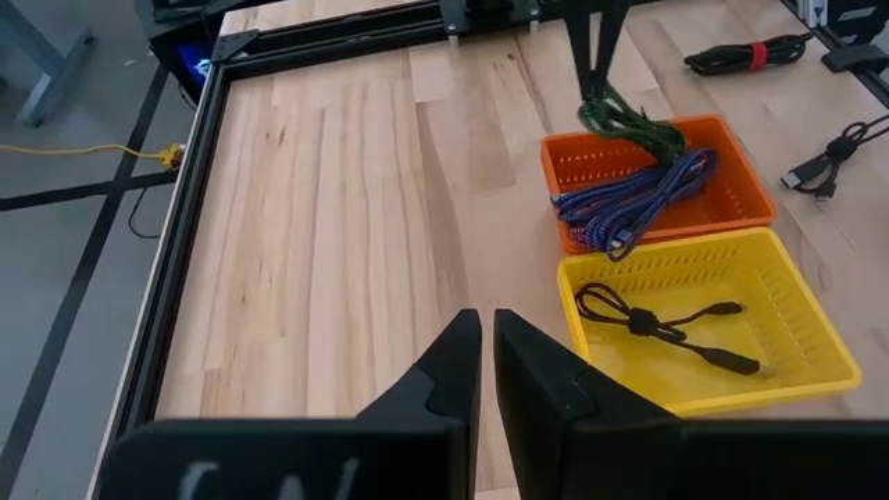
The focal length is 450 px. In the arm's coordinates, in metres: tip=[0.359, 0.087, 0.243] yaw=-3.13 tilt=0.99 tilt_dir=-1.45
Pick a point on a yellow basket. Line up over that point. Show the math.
Yellow basket: pixel (681, 275)
Spot straight below the gripper: (525, 491)
Error right in the image ~ 0.135 m
Error up in the image ~ 0.139 m
Image right, in the arm's axes = (cos(yaw), sin(yaw)) = (cos(-3.13), sin(-3.13)) = (-1.000, -0.012)
Image up, in the arm's axes = (-sin(yaw), cos(yaw)) = (0.012, -1.000)
Move = error right * image right + error up * image up = 0.135 * (-1.000, -0.012) + 0.139 * (0.012, -1.000) = (-0.133, -0.141) m
New position = tip + move = (0.359, 0.087) + (-0.133, -0.141) = (0.226, -0.054) m
Distance to move = sqrt((-0.133)**2 + (-0.141)**2) = 0.194 m
Lined up before the move (within 0.02 m)? 0.194 >= 0.02, so no
